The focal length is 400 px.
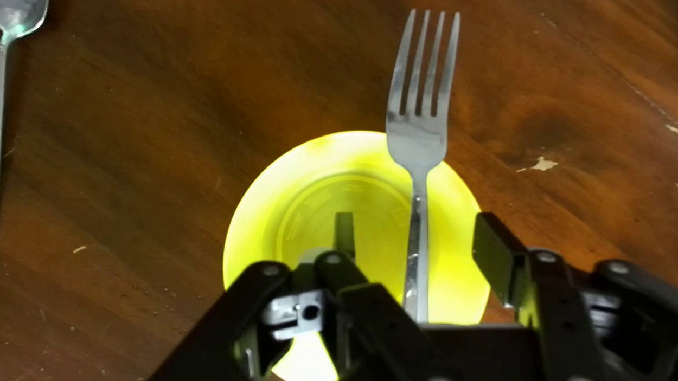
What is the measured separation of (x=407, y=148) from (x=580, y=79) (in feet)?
0.431

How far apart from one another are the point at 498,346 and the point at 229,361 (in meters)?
0.059

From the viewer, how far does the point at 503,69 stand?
227 millimetres

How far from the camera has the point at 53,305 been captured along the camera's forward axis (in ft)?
0.700

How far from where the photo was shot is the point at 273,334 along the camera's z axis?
11.5cm

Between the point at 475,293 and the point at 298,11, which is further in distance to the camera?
the point at 298,11

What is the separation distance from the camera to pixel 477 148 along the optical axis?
0.227 m

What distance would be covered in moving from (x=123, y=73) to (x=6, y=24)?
0.181ft

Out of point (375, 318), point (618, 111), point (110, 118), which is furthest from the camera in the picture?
point (618, 111)

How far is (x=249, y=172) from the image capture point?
0.218 m

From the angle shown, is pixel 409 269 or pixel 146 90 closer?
pixel 409 269

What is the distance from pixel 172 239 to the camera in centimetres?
21.6

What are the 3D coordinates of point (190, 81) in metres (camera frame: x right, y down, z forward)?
(-0.080, -0.059, 0.215)

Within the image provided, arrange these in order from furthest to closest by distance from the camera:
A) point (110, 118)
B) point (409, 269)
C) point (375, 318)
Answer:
point (110, 118) → point (409, 269) → point (375, 318)

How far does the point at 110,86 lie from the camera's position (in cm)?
21.2

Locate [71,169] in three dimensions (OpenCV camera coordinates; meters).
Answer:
(-0.141, -0.011, 0.212)

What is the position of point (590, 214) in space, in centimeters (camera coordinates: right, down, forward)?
(14.9, 1.5, 23.5)

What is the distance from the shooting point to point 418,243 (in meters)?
0.174

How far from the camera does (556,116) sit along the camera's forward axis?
23.0 centimetres

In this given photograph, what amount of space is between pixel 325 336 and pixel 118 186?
0.502 ft

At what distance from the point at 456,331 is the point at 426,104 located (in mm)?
111

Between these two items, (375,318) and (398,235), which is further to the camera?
(398,235)

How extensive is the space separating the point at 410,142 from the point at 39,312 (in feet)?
0.695
